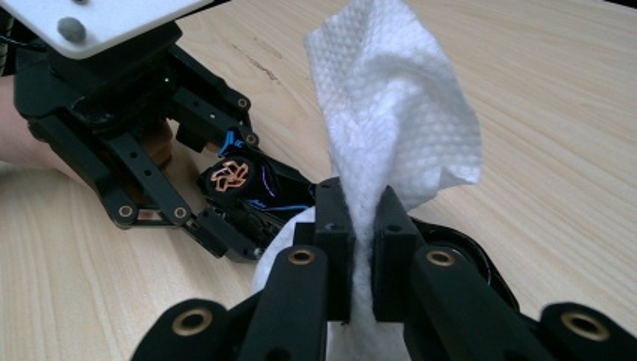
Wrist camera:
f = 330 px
* **further back: the spot at x=619, y=146 or the white wipe near x=391, y=113:** the spot at x=619, y=146
* **larger camera distance the spot at x=550, y=139 or the spot at x=379, y=285:** the spot at x=550, y=139
* **the spot at x=606, y=307 or the spot at x=486, y=134 in front:** the spot at x=606, y=307
* **point-to-point distance the spot at x=619, y=146–the white wipe near x=391, y=113:** 21.0 cm
